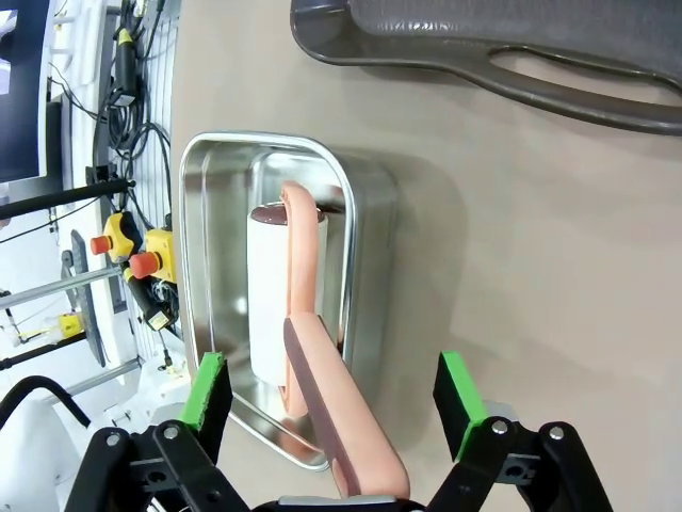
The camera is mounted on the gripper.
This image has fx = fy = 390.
Operator: How far off is the spot at pixel (x=486, y=349) from whoever took this picture?
Robot: 184 mm.
Operator: How far off is the steel pan at (x=208, y=213) from whoever took this picture?
Robot: 234 mm.
Operator: How far off is the spot at pixel (x=387, y=88) from whoever took this picture?
Robot: 185 mm.
Operator: How far off is the roller at (x=268, y=298) from whoever took this picture?
Robot: 205 mm.
Operator: How far off is the spot at pixel (x=578, y=21) from whoever took this picture?
Robot: 117 mm.
Operator: How far off is the spot at pixel (x=647, y=428) from whoever took this picture?
Robot: 135 mm.
